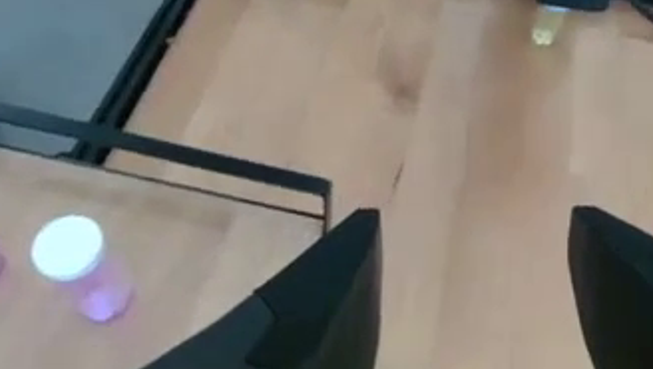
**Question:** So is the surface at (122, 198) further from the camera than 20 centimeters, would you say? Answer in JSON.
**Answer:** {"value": true}

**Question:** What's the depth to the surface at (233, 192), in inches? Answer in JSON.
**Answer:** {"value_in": 16.4}

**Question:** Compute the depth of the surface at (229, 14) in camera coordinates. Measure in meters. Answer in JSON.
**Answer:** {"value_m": 0.642}

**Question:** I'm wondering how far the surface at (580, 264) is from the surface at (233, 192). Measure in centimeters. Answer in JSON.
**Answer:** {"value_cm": 33.0}

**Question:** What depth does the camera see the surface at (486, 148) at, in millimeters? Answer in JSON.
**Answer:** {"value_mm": 558}

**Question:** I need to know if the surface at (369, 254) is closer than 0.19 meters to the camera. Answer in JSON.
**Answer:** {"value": true}

